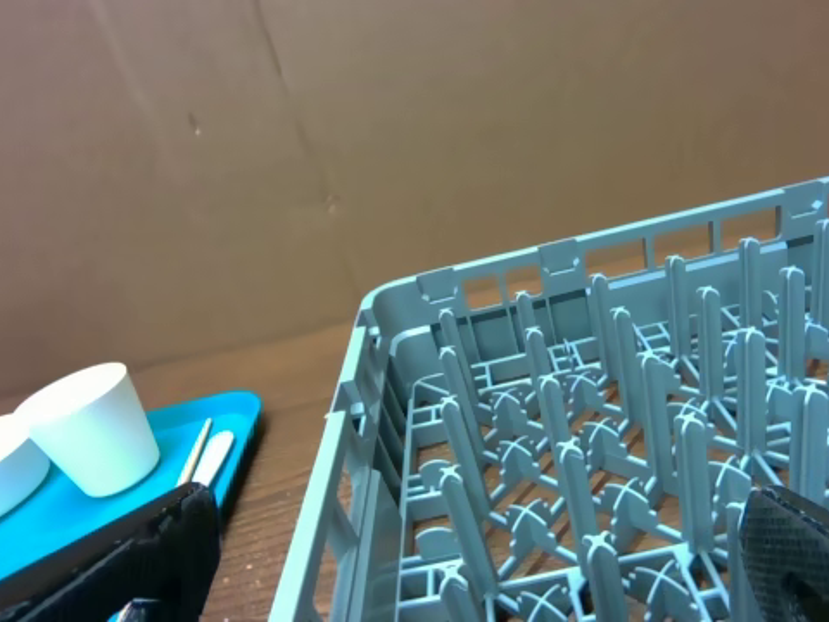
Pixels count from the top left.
Q1. sideways move needed to align with the cup @ x=83, y=415 in millimetres?
A1. For the cup @ x=83, y=415: 283 mm left.

Q2. I want to know how far the cup @ x=83, y=415 is from the camera. (Unit: millimetres)
A2. Roughly 394 mm.

